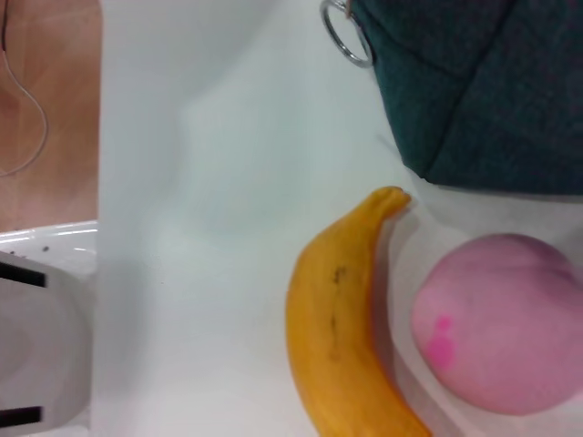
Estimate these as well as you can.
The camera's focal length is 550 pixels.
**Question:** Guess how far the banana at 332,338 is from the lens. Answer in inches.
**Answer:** around 8.2 inches

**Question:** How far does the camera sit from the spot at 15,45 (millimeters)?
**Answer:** around 1271 millimeters

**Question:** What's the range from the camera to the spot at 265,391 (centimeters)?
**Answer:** around 24.5 centimeters

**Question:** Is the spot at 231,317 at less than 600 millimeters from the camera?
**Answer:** yes

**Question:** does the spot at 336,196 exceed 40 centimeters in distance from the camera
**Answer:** no

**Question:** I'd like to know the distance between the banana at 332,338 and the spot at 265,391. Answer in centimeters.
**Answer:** around 5.6 centimeters

